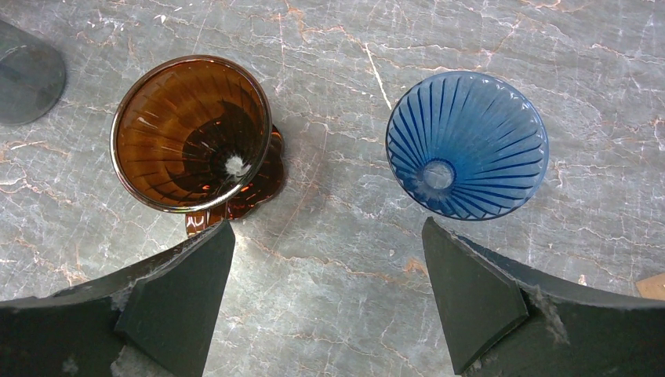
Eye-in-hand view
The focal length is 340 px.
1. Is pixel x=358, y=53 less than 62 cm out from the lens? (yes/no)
Yes.
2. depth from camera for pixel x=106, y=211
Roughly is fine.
Around 29 cm.
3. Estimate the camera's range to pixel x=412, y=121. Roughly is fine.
Around 23 cm.
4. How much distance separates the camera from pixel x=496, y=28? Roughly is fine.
Around 30 cm.
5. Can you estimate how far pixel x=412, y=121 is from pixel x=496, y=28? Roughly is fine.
Around 15 cm.
